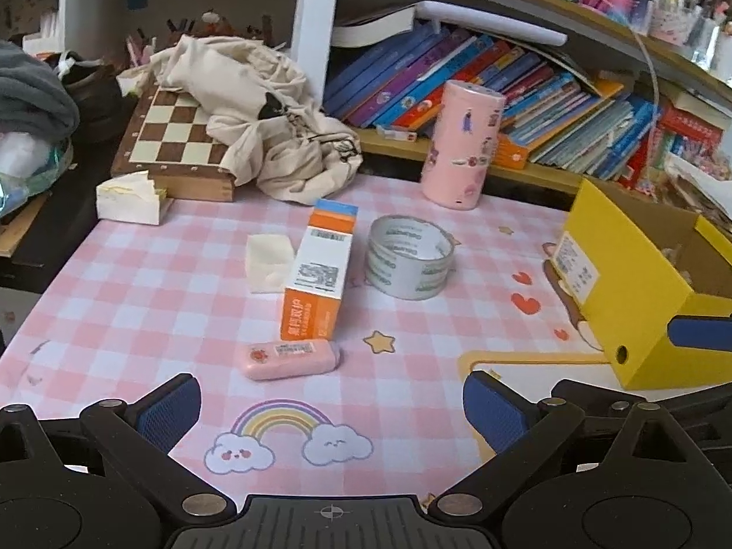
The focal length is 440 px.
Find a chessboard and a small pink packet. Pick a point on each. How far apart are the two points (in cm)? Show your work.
Chessboard: pixel (180, 137), depth: about 47.3 cm
Small pink packet: pixel (290, 359), depth: about 29.8 cm
Difference in the image plane: about 26.5 cm
Depth difference = 47.3 - 29.8 = 17.5 cm
Total distance = sqrt(difference in the image plane^2 + depth difference^2) = sqrt(26.5^2 + 17.5^2) = 31.8 cm
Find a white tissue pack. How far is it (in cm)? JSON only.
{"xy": [128, 201], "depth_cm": 42.3}
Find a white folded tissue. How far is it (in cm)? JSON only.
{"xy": [267, 263], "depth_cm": 36.7}
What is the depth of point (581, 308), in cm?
42.3
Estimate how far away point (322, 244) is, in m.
0.36
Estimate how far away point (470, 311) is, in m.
0.40
